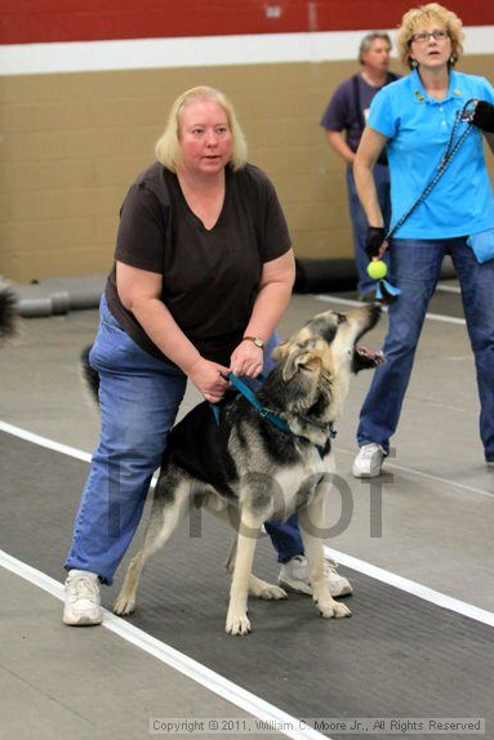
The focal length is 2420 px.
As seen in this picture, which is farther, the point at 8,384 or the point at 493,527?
the point at 8,384

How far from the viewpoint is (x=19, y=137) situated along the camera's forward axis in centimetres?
1931

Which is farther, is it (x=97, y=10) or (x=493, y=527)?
(x=97, y=10)

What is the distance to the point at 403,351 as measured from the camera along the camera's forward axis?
36.5ft

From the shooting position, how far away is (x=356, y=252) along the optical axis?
1925 centimetres

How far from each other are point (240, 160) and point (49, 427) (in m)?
5.24

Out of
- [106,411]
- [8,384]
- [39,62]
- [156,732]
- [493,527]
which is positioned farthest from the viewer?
[39,62]

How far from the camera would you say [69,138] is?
1952 cm

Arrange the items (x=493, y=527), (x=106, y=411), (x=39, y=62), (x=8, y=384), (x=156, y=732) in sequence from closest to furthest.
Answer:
(x=156, y=732), (x=106, y=411), (x=493, y=527), (x=8, y=384), (x=39, y=62)

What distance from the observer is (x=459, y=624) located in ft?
26.9

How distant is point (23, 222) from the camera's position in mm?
19496

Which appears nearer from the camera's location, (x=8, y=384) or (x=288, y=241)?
(x=288, y=241)

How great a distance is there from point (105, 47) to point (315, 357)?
11943 millimetres

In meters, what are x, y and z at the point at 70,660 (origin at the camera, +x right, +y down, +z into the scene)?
(-0.57, 0.94, 7.81)

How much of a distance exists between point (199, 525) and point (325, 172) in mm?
11107

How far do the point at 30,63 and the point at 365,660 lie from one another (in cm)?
1213

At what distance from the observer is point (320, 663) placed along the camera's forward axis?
25.2ft

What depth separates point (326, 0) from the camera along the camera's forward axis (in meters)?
20.5

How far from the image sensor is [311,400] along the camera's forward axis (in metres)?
7.88

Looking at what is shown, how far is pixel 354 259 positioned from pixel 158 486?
1213 centimetres

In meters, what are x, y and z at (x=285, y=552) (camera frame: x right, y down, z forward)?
(0.14, 0.67, 8.82)

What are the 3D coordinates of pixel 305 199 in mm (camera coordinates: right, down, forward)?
(502, -1479, 20929)

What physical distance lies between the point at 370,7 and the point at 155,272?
13167 mm
